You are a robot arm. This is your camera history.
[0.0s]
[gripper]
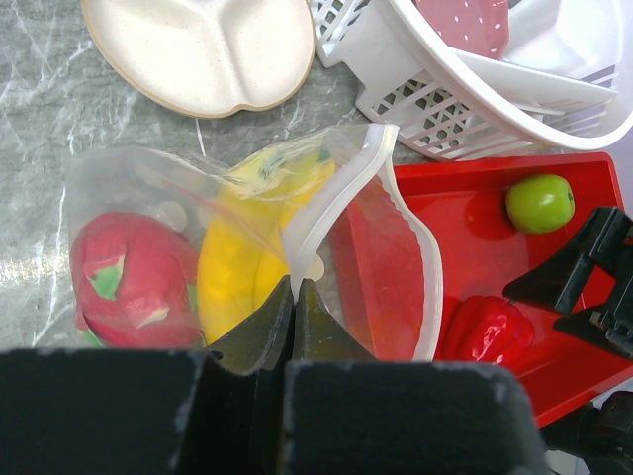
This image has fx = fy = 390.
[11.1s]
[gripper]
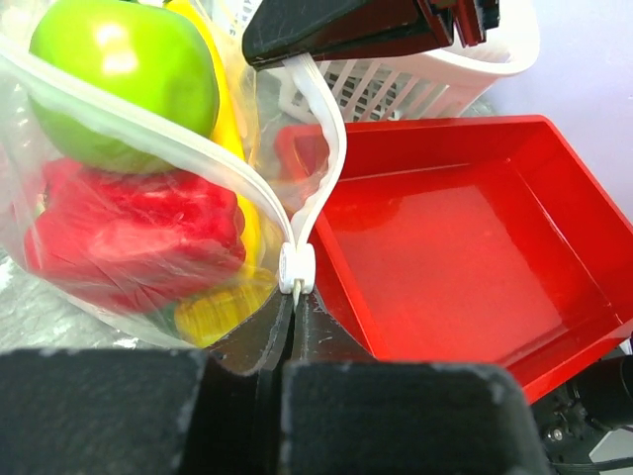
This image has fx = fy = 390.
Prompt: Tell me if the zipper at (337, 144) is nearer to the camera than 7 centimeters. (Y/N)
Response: N

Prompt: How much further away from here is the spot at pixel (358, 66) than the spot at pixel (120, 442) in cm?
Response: 35.5 centimeters

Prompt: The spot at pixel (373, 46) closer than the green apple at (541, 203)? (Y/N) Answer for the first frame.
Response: Y

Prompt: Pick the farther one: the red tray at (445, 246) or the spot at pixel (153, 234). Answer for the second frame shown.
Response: the red tray at (445, 246)

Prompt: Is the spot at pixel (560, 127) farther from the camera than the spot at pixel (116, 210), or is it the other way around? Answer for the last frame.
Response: the spot at pixel (560, 127)

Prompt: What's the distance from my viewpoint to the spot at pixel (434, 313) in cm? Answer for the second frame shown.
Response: 40.4 centimeters

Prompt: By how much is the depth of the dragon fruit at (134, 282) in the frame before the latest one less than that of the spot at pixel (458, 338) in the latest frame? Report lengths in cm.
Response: 15.4 centimeters

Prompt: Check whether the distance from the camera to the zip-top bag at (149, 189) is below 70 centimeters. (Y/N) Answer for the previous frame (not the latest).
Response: Y

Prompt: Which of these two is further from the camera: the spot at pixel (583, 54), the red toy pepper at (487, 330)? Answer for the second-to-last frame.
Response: the spot at pixel (583, 54)

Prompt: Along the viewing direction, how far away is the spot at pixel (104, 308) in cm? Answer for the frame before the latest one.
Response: 24.2 centimeters

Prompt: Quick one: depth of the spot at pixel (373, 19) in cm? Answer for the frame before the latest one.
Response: 33.0 centimeters

